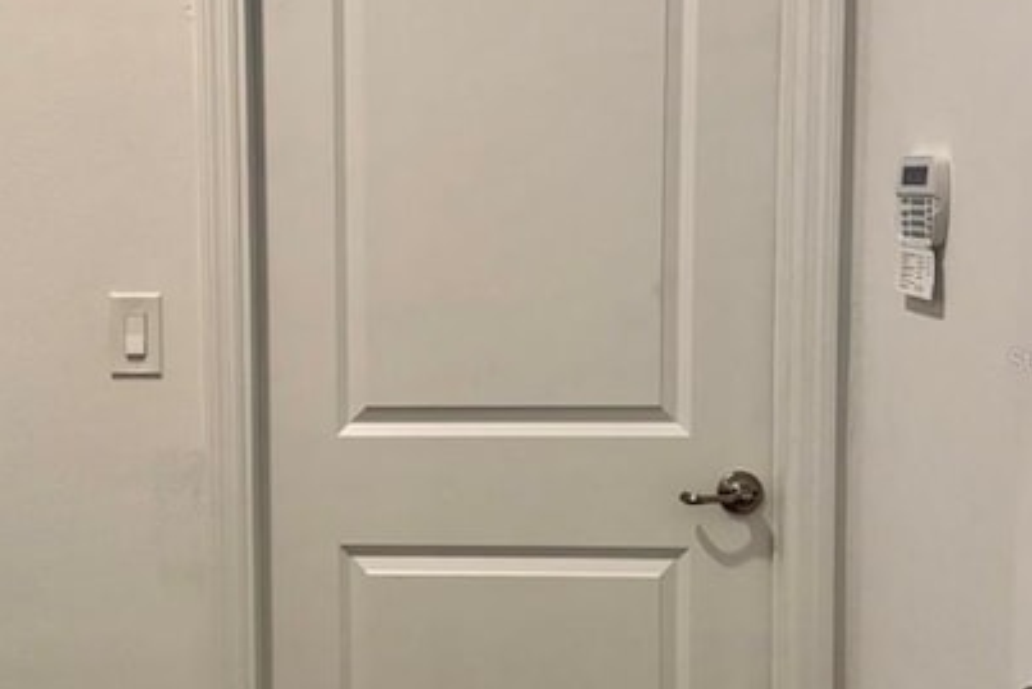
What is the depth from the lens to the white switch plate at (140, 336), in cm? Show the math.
Edges: (134, 294), (138, 379)
True size parallel to the image plane ≈ 12.7 cm
Apparent size = √((138 − 134)² + (379 − 294)²) = 85 px
Focal length ≈ 1540 px
Distance = focal length × true size / apparent size = 1540 × 12.7 / 85 = 230.1 cm
